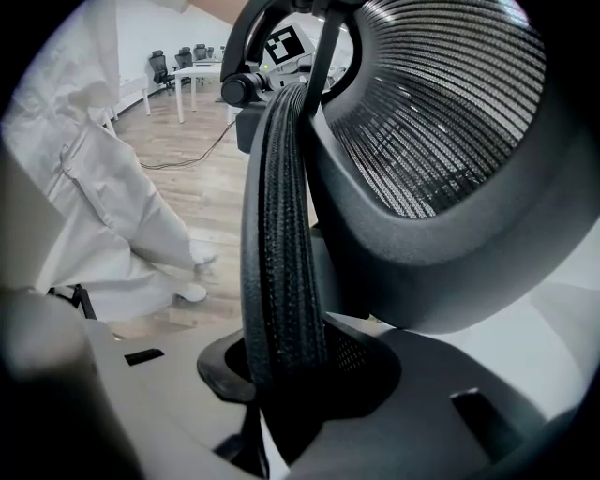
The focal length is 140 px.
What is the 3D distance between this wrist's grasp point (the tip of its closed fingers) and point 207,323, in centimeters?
92.7

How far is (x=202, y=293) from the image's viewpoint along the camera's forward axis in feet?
2.384

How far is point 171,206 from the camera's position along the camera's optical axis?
86.7cm

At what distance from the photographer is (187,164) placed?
1049 mm

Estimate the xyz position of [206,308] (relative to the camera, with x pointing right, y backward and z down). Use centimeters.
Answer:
(-58.0, -72.6, 43.5)

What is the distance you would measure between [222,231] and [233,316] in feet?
1.962

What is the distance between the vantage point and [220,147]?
1.277m

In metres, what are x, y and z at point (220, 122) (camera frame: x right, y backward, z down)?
(-1.099, -1.463, -1.596)

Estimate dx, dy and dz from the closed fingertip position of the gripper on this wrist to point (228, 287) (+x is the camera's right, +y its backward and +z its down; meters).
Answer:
(-0.465, -0.730, 0.265)

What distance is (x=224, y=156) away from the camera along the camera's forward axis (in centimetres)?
124.6

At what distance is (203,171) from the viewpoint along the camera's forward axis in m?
1.091

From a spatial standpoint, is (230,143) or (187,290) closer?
(187,290)

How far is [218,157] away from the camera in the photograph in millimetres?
1216

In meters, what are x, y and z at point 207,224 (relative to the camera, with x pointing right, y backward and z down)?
(-0.690, -0.937, -0.103)

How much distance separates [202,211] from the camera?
3.131 ft

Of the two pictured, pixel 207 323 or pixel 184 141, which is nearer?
pixel 207 323

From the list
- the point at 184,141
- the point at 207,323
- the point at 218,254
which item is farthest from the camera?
the point at 184,141

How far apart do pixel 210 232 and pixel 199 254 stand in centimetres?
17.6

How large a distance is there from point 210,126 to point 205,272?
1860mm

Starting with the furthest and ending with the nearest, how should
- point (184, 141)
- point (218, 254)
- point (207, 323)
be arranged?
point (184, 141) → point (218, 254) → point (207, 323)

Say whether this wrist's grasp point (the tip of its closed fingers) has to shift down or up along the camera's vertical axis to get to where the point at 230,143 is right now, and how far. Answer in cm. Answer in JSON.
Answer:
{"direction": "up", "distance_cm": 113.8}

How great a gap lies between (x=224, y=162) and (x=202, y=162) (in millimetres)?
215

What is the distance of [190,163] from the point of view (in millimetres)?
1070

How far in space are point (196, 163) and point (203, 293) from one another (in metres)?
1.195

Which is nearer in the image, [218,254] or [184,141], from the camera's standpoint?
[218,254]

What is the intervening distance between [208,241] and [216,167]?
0.763 m
